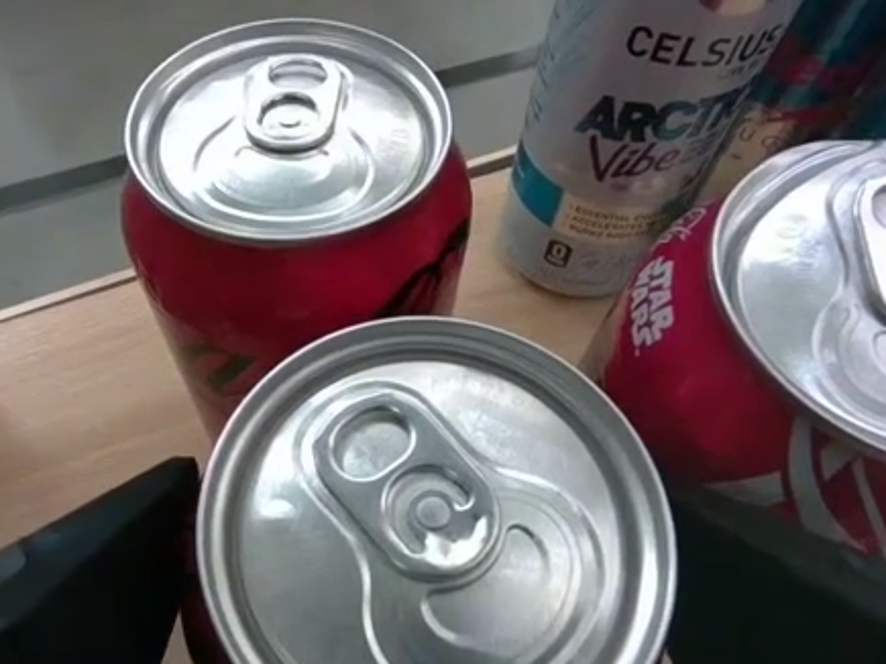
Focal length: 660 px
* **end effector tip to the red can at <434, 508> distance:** 4 centimetres
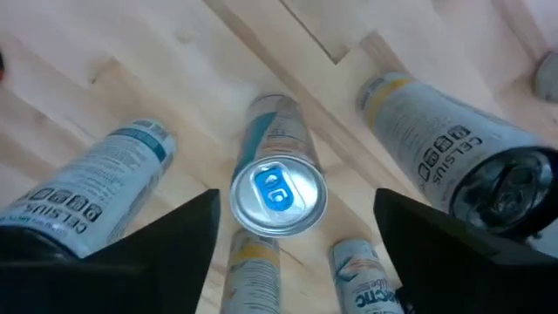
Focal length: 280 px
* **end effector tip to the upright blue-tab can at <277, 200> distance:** 4 centimetres
